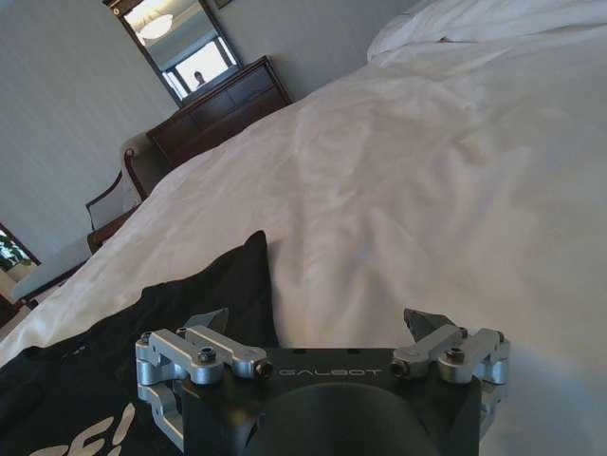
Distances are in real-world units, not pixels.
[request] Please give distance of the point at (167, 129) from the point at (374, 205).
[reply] 304 cm
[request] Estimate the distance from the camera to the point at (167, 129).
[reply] 303 cm
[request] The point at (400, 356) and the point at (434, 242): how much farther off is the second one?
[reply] 14 cm
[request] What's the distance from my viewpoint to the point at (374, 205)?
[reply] 33 cm
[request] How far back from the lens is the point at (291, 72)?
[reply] 329 cm
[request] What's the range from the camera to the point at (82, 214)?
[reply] 384 cm
